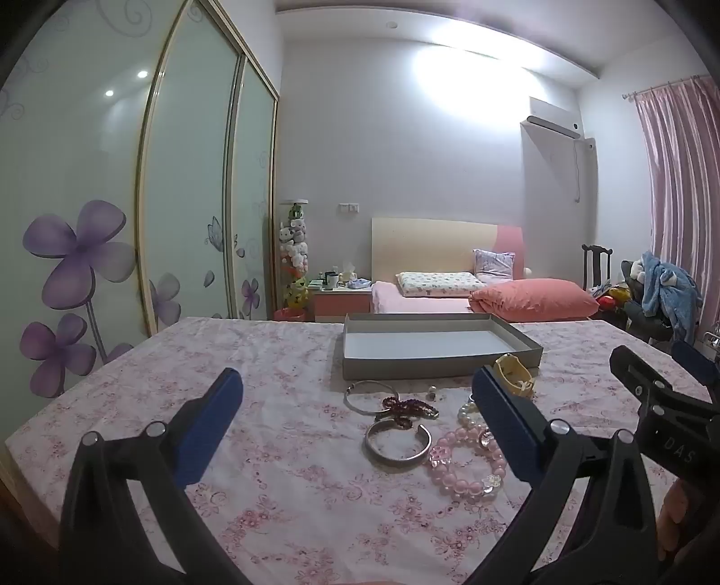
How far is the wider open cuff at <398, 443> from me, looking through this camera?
It's roughly 0.25 m from the lens.
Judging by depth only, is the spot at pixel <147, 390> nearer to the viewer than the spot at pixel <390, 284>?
yes
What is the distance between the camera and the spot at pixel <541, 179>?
The camera is 2.23 m from the spot at pixel <541, 179>.
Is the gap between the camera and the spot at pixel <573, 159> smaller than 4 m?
yes
